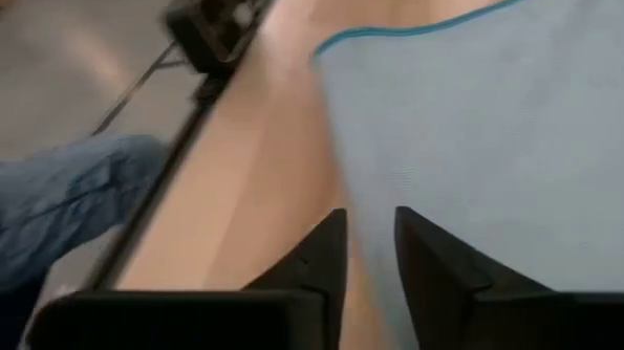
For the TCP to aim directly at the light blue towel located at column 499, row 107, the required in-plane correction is 6.5 centimetres to the right and 2.5 centimetres up.
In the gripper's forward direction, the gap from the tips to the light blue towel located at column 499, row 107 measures 6.0 centimetres.
